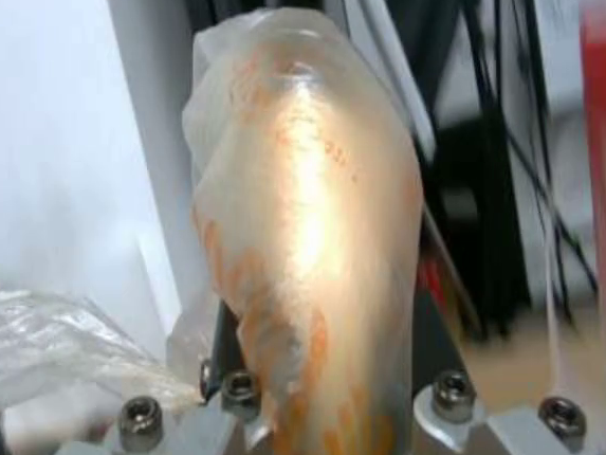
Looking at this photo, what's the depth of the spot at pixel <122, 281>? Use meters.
0.791 m
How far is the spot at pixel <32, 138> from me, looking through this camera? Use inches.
30.7 in
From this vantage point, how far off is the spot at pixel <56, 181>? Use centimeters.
78.6 cm
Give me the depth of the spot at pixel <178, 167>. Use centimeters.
85.8 cm
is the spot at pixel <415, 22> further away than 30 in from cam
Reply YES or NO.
YES
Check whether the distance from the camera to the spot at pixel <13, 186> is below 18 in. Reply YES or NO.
NO
